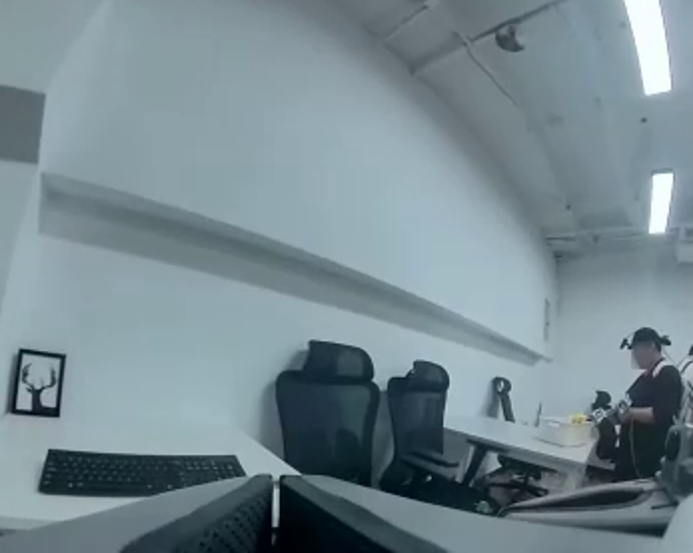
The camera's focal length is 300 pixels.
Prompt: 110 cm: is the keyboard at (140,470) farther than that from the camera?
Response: no

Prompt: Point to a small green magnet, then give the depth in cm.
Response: no small green magnet in view

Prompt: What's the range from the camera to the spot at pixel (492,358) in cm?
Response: 282

